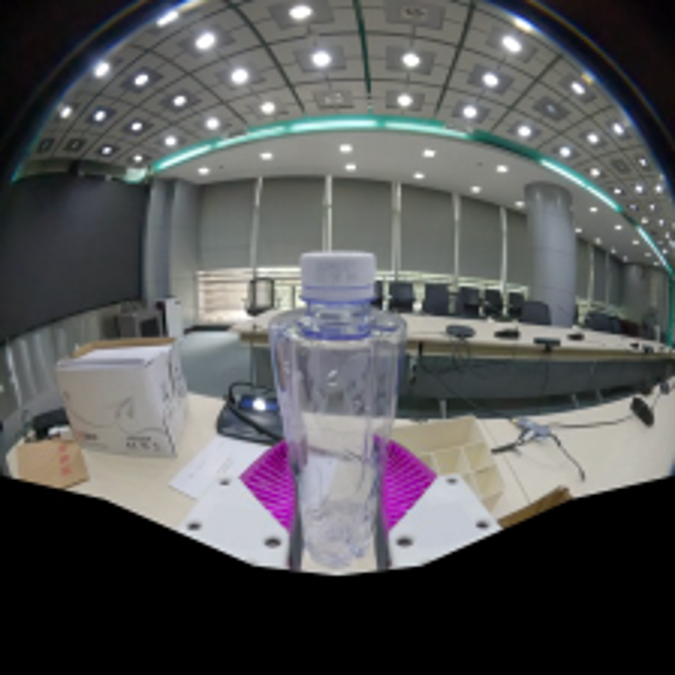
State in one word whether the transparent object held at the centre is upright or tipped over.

upright

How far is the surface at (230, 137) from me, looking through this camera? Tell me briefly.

Maybe 2.58m.

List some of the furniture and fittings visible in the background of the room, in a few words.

chairs, long table, window blinds, ceiling lights

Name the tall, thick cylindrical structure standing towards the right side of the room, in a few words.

a round pillar

